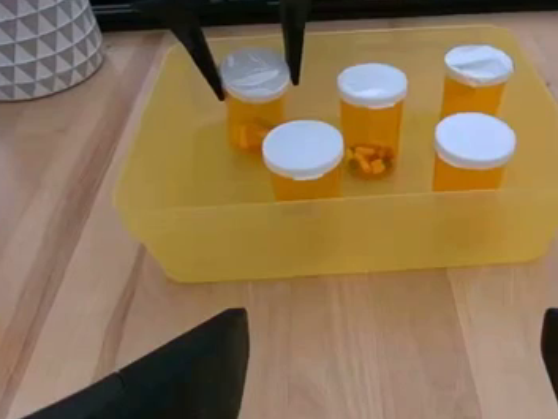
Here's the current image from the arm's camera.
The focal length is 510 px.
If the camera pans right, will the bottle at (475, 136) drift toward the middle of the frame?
Yes.
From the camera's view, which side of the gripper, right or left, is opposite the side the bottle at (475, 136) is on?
Left.
